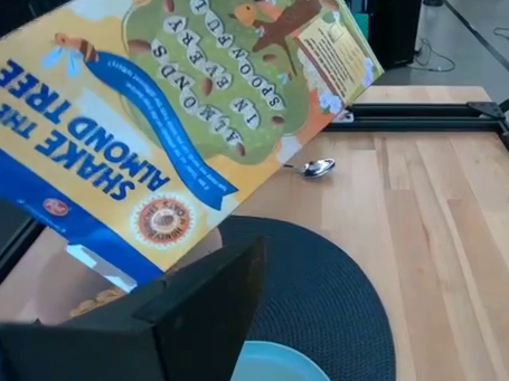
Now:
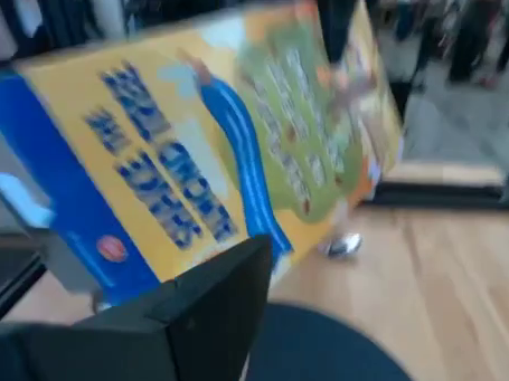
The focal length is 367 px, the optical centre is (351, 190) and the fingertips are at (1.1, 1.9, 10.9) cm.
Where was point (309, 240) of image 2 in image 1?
[253, 178]
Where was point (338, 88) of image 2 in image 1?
[268, 23]
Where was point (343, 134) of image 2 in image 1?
[281, 71]
